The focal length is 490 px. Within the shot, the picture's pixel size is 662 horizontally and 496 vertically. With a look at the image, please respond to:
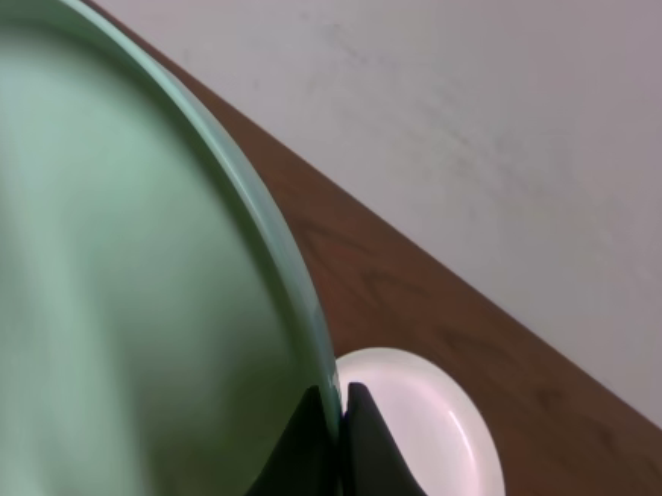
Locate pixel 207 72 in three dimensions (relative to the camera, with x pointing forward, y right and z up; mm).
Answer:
(567, -143, 204)

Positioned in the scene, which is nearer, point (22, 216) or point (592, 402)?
point (22, 216)

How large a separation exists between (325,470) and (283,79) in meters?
0.523

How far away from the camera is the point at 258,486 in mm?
60

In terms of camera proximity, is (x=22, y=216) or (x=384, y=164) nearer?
(x=22, y=216)

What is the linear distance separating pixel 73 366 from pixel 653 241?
1.793ft

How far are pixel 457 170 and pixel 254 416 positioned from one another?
0.464 metres

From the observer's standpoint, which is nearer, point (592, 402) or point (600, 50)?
point (600, 50)

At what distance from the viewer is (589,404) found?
581 millimetres

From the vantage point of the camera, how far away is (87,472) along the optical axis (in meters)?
0.134

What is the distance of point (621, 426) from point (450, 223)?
0.322 m

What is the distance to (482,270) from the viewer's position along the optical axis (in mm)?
588

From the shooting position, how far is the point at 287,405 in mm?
105

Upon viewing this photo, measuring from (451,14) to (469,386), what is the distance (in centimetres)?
36.0

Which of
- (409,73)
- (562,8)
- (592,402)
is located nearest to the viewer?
(562,8)

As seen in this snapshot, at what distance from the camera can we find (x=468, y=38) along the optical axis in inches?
18.05

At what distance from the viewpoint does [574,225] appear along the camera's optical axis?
52.0cm

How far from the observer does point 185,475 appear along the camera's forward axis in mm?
122

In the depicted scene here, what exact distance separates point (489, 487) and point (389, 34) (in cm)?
41.3

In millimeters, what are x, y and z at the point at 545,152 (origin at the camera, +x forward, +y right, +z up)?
(490, 214, 95)

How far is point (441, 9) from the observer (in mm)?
453

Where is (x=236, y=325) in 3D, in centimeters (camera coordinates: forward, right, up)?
(10.8, -2.1, -1.7)

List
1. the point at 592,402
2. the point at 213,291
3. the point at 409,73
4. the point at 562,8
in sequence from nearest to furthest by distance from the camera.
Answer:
the point at 213,291, the point at 562,8, the point at 409,73, the point at 592,402
